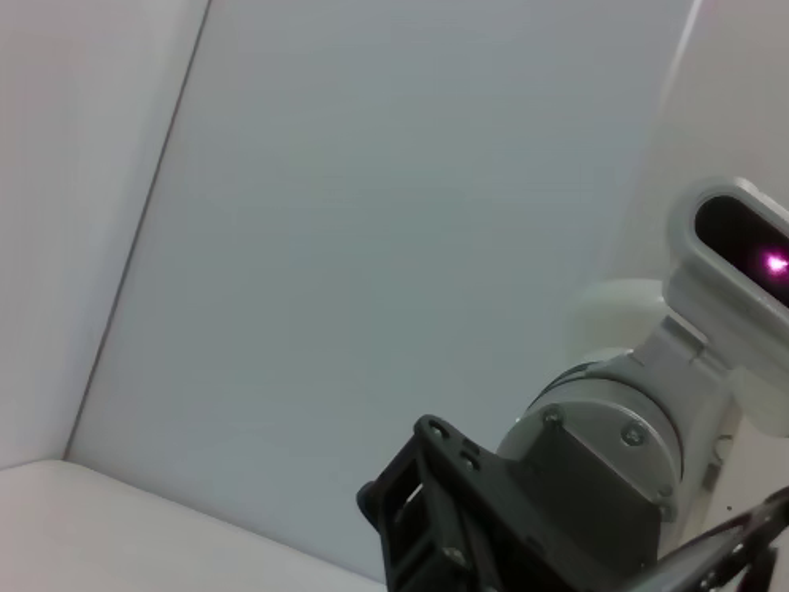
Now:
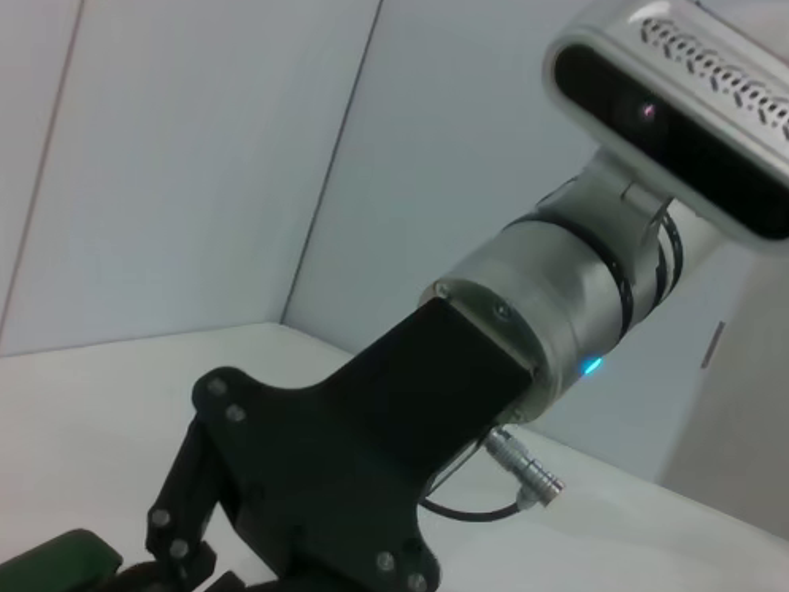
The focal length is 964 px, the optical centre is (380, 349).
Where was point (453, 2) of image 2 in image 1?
[252, 118]
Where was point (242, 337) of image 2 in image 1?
[16, 481]
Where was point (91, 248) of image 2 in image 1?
out of view
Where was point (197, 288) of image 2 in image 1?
out of view
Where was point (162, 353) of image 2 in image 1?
out of view
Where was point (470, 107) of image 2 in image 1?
[273, 226]
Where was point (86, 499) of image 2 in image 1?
out of view
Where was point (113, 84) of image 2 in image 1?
out of view
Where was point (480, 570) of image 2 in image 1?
out of view
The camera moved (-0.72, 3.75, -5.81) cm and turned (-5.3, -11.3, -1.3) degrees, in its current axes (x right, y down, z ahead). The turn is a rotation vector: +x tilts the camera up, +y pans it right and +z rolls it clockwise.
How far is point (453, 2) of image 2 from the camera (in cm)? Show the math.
Match in image 1: (252, 118)
Lens distortion: small
Without the rotation = (252, 118) rotated by (5.3, 11.3, 1.3) degrees = (449, 22)
Disparity in y = 22 - 2 = 20 px
Pixels from centre = 22 - 349 = -327 px
Depth = (focal length * move down - pixels from centre * move ahead) / disparity = (964 * 3.75 - (-327) * (-5.81)) / 20 = (3615 - 1899.87) / 20 = 1715.13 / 20 = 85.8 cm
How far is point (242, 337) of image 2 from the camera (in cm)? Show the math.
Match in image 1: (16, 481)
Lens distortion: small
Without the rotation = (16, 481) rotated by (5.3, 11.3, 1.3) degrees = (221, 381)
Disparity in y = 381 - 337 = 44 px
Pixels from centre = 381 - 349 = 32 px
Depth = (focal length * move down - pixels from centre * move ahead) / disparity = (964 * 3.75 - 32 * (-5.81)) / 44 = (3615 - (-185.92)) / 44 = 3800.92 / 44 = 86.4 cm
